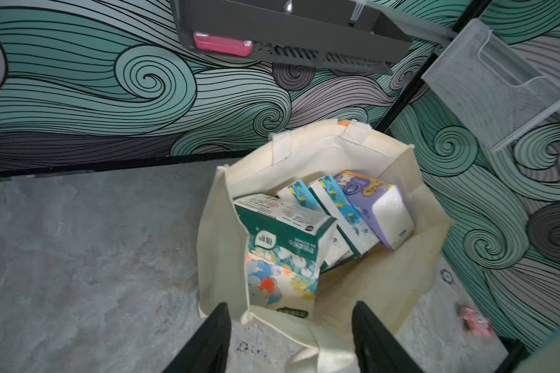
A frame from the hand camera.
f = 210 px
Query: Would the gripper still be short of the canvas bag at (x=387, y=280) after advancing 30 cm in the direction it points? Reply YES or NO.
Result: NO.
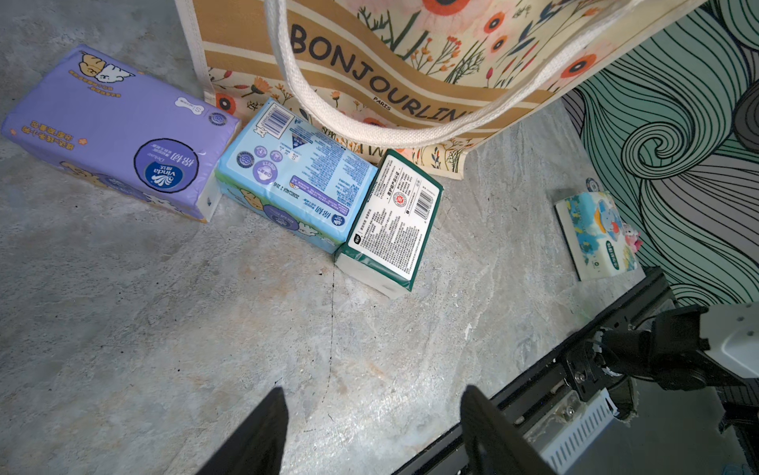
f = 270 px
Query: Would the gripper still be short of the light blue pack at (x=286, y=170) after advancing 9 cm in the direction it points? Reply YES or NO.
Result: YES.
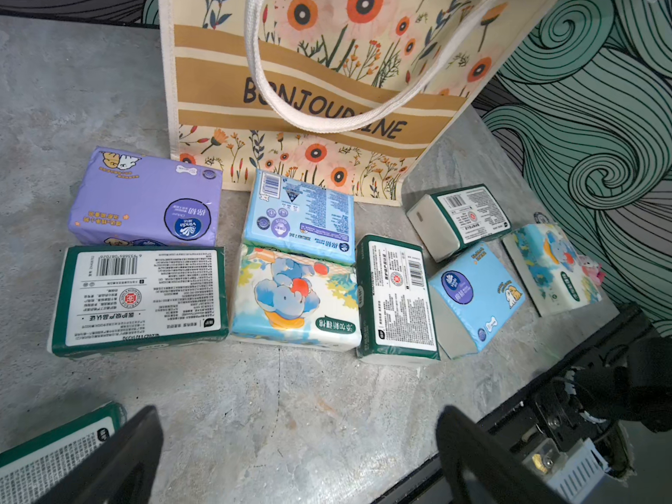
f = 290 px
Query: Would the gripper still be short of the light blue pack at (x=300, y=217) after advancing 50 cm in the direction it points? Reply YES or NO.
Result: NO.
